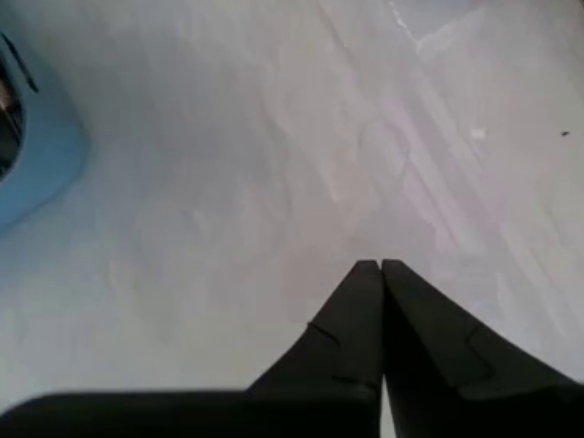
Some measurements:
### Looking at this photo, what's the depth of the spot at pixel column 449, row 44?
24.0 centimetres.

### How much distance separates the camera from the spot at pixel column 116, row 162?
26.6 centimetres.

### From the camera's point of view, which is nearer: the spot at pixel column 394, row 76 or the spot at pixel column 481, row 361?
The spot at pixel column 481, row 361.

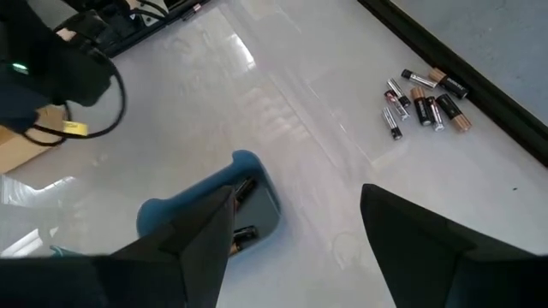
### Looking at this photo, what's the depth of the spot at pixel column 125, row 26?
50.6 centimetres.

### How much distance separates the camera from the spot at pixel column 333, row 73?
39.2 centimetres.

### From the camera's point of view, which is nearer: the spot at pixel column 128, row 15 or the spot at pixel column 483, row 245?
The spot at pixel column 483, row 245.

